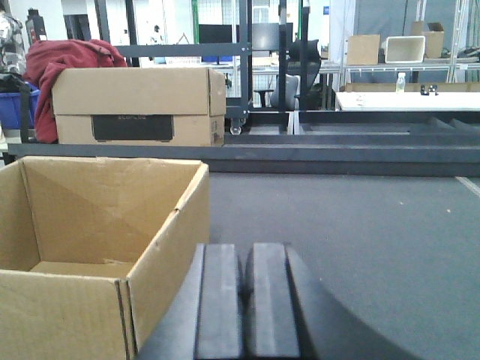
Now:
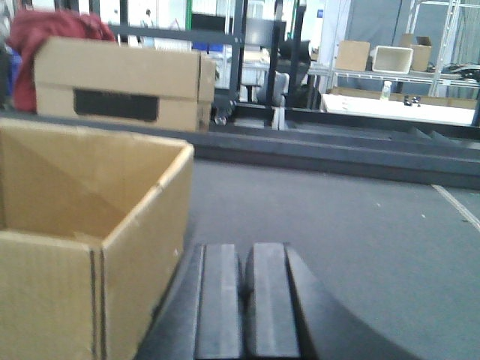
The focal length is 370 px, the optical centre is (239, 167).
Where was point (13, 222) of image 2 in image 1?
[46, 255]
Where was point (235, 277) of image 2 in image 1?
on the gripper
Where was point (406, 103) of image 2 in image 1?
[422, 93]
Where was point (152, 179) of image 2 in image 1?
[171, 201]
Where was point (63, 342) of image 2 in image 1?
out of view
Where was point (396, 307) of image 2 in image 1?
[426, 309]
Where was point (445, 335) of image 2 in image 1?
[478, 334]
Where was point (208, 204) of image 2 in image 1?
[229, 217]
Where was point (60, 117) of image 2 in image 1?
[80, 145]
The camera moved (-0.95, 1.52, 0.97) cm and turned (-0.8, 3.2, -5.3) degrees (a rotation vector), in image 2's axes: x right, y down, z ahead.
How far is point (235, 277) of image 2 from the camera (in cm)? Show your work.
In image 1: it moves with the camera, so can't triangulate
Estimated depth ~ 9.0 cm
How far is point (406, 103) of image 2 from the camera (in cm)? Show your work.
In image 1: (422, 93)
Lens distortion: small
Without the rotation = (422, 93) rotated by (0.8, -3.2, 5.3) degrees = (403, 106)
Parallax in x = 403 - 406 = -3 px, too small to triangulate
Estimated depth ~ 251.7 cm
